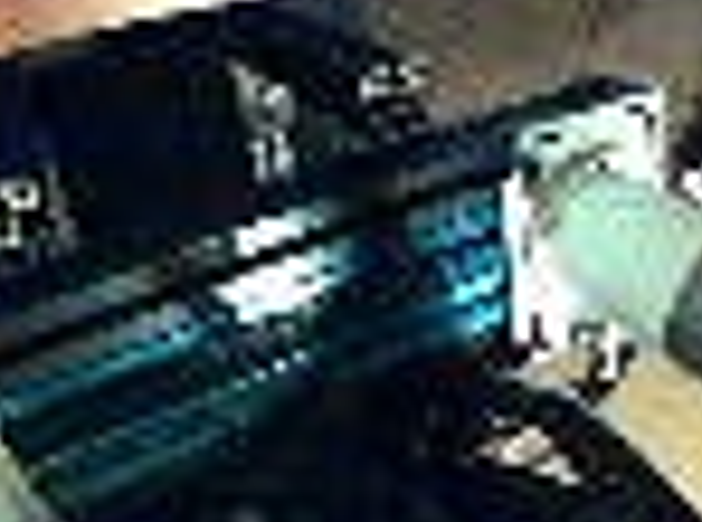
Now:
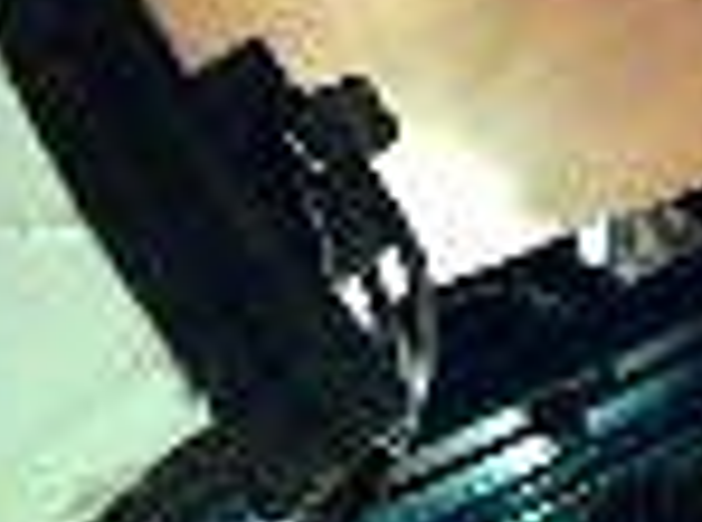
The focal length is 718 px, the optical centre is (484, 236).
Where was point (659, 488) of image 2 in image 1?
[335, 397]
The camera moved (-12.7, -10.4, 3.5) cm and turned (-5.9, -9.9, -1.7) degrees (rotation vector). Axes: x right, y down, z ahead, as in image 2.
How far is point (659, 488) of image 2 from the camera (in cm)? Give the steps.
Match in image 1: (335, 397)
Lens distortion: too large to triangulate
Depth by eye ≈ 42.6 cm
